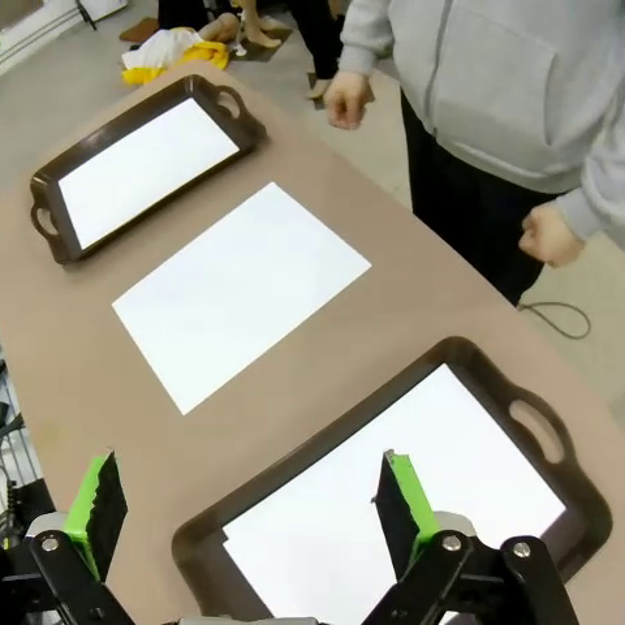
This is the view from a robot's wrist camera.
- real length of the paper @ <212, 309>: 29.2 cm
